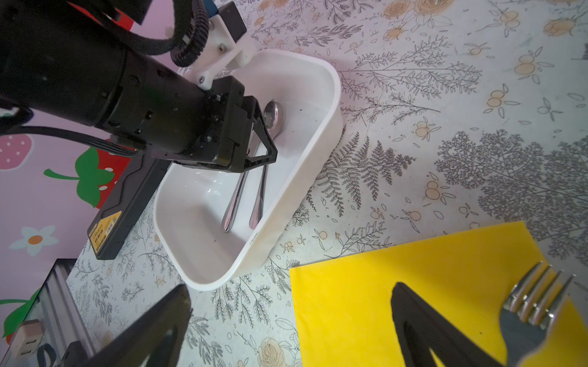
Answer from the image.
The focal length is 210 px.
> If this photo were mirrored horizontally, on which side of the gripper would the fork at (527, 316) appear, left or right?
left
> If the arm reached for the image centre instead of the fork at (527, 316), which way would it be off from the fork at (527, 316), right or left?
left
> To hold on to the yellow label at (105, 226) with a single half-width crop, which side should I cut away, right or left?
right
> If depth keying removed only the more distant of the yellow label at (105, 226) and the fork at (527, 316), would the fork at (527, 316) stay in the picture?
yes
> If this were one lens of a stereo pair, which would show the larger disparity between left and right images: the yellow label at (105, 226) or the fork at (527, 316)?
the fork
